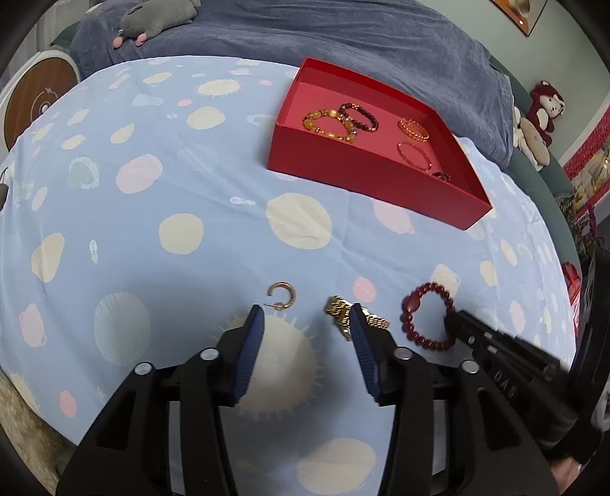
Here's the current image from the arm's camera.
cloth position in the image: (191, 191)
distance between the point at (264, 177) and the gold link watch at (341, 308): 0.12 m
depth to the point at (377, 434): 0.12 m
